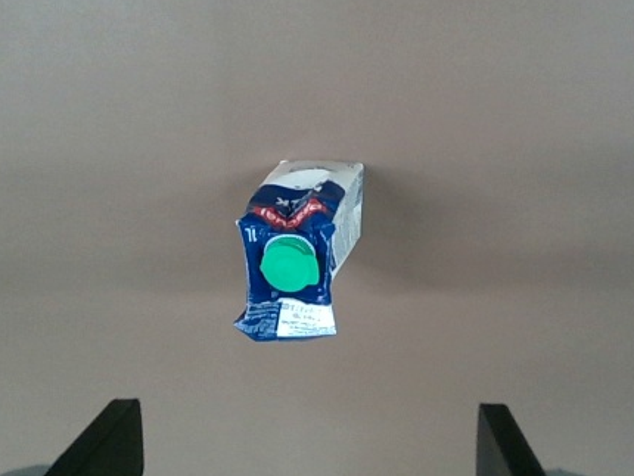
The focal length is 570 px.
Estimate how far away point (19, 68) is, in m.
0.510
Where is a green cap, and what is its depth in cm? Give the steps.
Position in the image: (288, 263)
Edges: (261, 263), (317, 263)
Span in the image = 317 - 261 = 56 px
Actual span: about 3.4 cm
Depth = focal length * actual span / span in the image = 570 * 3.4 / 56 = 34.6 cm
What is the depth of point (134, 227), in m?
0.544
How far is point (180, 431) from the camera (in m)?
0.604
